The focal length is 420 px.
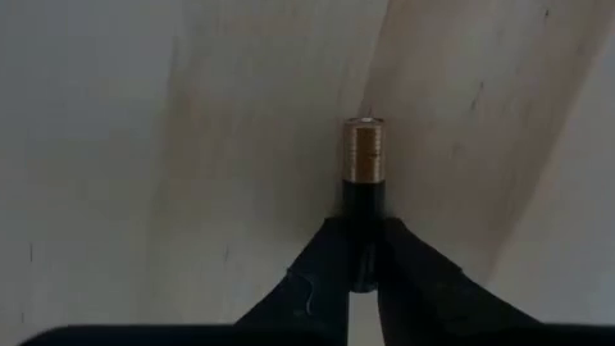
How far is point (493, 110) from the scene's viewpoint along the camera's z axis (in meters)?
0.09

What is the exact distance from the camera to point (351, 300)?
103 millimetres

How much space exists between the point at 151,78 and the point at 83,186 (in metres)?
0.03

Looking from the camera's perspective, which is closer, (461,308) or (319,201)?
(461,308)

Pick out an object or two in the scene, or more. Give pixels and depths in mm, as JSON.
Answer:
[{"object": "battery", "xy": [361, 164], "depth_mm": 90}]

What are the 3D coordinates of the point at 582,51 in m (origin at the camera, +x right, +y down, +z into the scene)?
(0.057, -0.025, 0.084)

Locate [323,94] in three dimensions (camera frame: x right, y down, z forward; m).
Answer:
(0.003, -0.017, 0.088)

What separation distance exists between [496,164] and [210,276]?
7.2 cm

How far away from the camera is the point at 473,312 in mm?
61

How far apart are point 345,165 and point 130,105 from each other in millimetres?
48

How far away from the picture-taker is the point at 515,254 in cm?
9.9

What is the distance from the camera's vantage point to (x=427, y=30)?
8.3cm

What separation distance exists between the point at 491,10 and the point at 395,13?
0.02 m

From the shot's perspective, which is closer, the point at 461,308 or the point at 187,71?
the point at 461,308

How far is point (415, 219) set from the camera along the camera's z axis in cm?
9.6

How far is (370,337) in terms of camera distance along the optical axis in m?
0.11

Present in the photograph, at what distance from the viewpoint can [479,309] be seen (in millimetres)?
61

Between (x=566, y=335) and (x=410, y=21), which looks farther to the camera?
(x=410, y=21)
